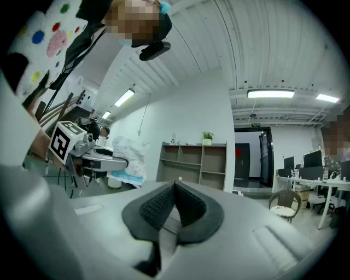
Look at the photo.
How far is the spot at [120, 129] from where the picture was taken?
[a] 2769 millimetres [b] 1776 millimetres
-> [b] 1776 millimetres
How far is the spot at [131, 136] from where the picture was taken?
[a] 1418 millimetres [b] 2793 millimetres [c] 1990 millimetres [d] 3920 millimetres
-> [a] 1418 millimetres
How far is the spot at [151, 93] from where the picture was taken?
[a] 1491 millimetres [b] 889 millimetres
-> [a] 1491 millimetres
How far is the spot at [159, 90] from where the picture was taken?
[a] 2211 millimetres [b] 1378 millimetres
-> [b] 1378 millimetres
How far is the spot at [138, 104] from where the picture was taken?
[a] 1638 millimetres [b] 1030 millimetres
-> [a] 1638 millimetres
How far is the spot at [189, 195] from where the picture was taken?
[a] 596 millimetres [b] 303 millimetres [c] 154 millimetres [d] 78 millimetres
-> [d] 78 millimetres
